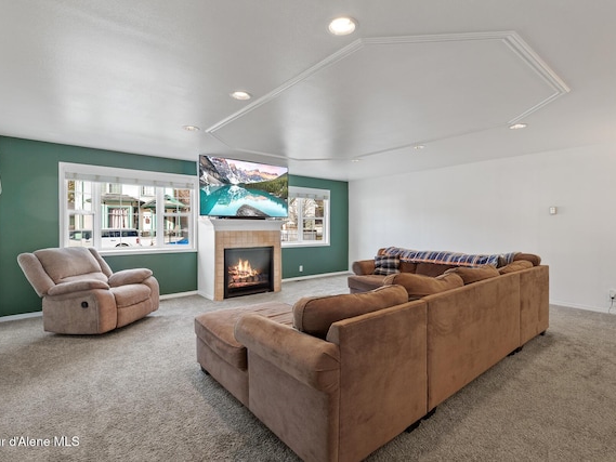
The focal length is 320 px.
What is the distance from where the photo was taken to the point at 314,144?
14.7 ft

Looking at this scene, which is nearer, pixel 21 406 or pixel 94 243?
pixel 21 406

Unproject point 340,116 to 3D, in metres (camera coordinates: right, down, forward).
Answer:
(0.34, -1.19, 3.32)

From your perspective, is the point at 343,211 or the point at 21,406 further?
the point at 343,211

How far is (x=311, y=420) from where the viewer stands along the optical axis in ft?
4.98

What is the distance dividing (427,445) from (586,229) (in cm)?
445

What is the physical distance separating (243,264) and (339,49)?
168 inches

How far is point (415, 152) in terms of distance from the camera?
4.90 meters

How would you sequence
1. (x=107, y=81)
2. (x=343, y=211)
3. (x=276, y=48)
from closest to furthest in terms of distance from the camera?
(x=276, y=48)
(x=107, y=81)
(x=343, y=211)

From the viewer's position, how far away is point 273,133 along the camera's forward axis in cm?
398

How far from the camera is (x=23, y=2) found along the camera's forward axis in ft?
5.41

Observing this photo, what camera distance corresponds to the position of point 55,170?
4474 millimetres

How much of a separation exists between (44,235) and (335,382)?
4.76 meters

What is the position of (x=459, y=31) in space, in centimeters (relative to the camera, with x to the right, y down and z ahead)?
(88, -115, 185)

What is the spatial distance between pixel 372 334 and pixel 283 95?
83.7 inches

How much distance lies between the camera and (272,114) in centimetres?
326

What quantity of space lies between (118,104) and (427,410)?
11.6 ft

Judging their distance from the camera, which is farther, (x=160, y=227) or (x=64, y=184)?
(x=160, y=227)

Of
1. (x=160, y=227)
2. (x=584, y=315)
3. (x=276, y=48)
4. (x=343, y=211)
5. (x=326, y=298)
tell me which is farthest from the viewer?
(x=343, y=211)

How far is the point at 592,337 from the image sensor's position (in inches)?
133

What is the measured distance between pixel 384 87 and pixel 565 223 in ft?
13.0

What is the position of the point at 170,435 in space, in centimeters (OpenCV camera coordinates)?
(-80, 119, 189)

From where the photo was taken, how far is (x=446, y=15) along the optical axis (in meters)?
1.70
